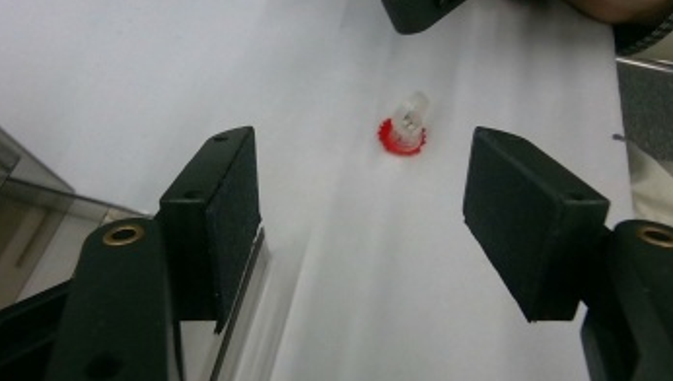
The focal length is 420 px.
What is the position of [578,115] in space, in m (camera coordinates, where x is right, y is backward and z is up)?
(0.129, -0.224, 0.040)

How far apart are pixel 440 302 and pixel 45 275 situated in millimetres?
168

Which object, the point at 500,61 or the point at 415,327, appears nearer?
the point at 415,327

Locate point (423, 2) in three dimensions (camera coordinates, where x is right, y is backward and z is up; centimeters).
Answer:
(3.4, -16.5, 7.5)

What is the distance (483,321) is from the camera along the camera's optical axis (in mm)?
176

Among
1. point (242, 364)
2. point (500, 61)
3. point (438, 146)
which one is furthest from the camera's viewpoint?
point (500, 61)

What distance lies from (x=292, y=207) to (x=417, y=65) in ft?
0.360

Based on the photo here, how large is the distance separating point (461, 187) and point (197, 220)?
160 millimetres

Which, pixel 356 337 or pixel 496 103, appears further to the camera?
pixel 496 103

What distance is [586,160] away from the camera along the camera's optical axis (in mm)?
212

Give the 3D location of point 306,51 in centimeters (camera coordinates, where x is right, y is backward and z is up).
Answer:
(-1.7, -23.8, 7.9)

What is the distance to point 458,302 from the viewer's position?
0.589 feet

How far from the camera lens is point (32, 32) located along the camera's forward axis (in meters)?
0.239

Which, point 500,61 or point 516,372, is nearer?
point 516,372

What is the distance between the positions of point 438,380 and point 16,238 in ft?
0.593

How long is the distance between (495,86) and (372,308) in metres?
0.139

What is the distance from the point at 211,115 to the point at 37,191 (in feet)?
0.274

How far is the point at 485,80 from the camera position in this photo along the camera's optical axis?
0.762 feet

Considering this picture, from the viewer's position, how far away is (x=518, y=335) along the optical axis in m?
0.174

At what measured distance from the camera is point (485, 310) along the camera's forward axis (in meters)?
0.179

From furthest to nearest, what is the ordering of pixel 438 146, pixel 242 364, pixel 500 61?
pixel 500 61, pixel 438 146, pixel 242 364

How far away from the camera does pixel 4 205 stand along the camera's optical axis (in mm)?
158

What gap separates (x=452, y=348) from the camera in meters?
0.171
